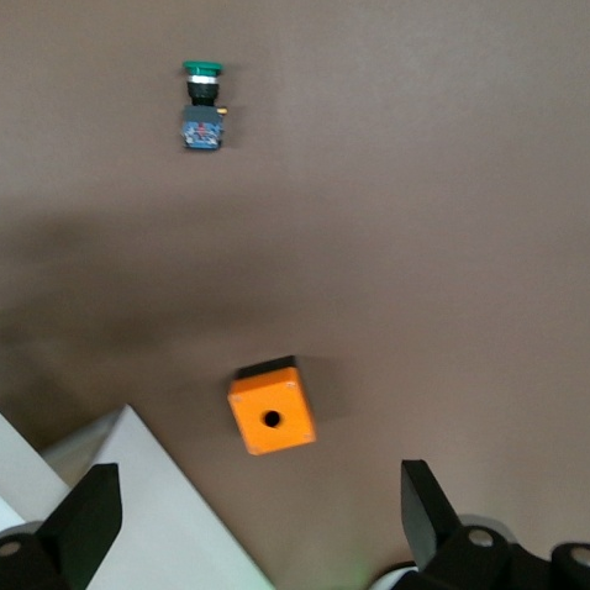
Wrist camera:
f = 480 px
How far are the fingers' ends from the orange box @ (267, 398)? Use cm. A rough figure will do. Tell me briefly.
Measured from the fingertips, the orange box @ (267, 398) is 35 centimetres away.
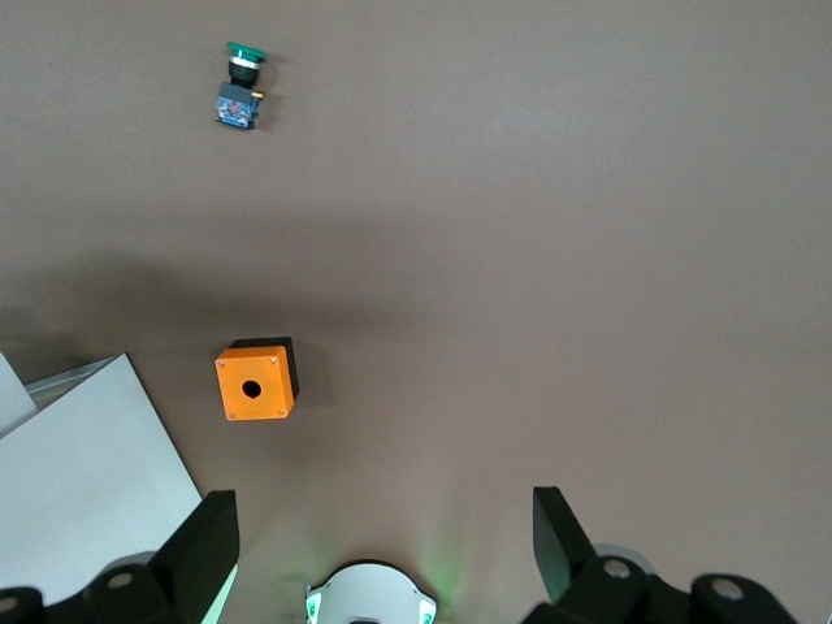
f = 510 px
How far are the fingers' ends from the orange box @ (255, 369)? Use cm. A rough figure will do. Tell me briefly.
Measured from the fingertips, the orange box @ (255, 369) is 44 centimetres away.
